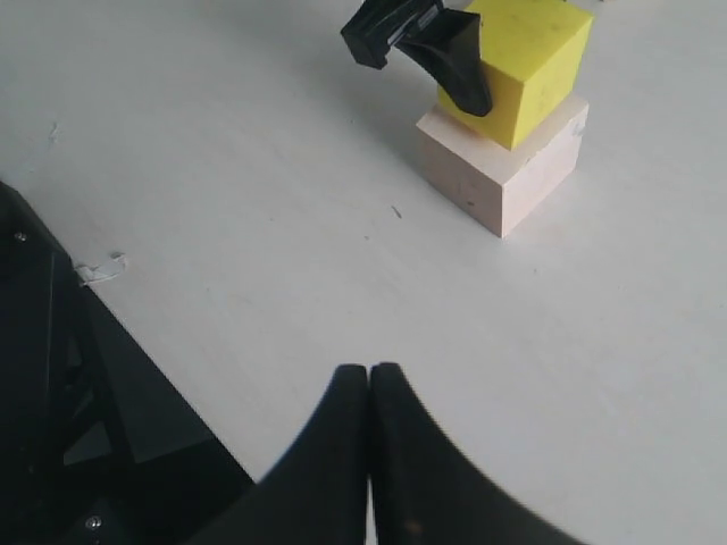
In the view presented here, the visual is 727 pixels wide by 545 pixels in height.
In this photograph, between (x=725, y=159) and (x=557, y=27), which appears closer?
(x=557, y=27)

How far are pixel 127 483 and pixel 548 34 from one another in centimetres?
53.5

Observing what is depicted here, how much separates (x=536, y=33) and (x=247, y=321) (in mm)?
286

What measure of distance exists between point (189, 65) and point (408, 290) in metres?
0.337

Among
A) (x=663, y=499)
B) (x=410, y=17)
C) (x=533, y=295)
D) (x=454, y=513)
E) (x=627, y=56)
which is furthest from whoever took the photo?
(x=627, y=56)

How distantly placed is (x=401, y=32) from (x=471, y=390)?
23.2cm

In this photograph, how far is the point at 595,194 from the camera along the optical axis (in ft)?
1.373

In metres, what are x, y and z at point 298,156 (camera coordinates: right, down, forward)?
(-0.056, -0.084, 0.493)

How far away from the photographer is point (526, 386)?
0.374 m

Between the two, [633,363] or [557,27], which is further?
[633,363]

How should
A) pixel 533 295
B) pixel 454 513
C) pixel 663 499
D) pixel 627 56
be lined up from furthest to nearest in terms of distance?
1. pixel 627 56
2. pixel 533 295
3. pixel 663 499
4. pixel 454 513

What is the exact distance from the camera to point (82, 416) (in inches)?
21.46

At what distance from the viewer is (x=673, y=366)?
1.180ft

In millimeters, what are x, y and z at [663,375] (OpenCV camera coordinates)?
(192, 79, 359)

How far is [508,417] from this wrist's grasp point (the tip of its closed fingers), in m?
0.276

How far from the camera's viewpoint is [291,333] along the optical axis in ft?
1.395

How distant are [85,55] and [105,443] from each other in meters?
0.409

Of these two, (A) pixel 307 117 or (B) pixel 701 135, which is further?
(A) pixel 307 117

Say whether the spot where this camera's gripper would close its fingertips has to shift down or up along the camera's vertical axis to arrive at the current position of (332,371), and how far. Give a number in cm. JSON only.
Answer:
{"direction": "down", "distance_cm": 5.4}

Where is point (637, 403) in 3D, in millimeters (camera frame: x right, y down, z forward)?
(173, 96, 355)

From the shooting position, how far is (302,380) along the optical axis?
0.409m

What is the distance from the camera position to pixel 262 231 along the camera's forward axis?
46.9 centimetres

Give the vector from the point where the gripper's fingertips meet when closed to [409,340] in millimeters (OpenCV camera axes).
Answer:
(33, 31, 283)

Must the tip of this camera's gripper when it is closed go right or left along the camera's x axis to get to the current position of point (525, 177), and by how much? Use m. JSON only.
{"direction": "right", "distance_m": 0.105}

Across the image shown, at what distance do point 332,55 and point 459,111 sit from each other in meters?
0.230

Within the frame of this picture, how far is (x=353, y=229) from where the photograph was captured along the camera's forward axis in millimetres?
451

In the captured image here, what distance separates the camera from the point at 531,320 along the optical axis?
0.390 metres
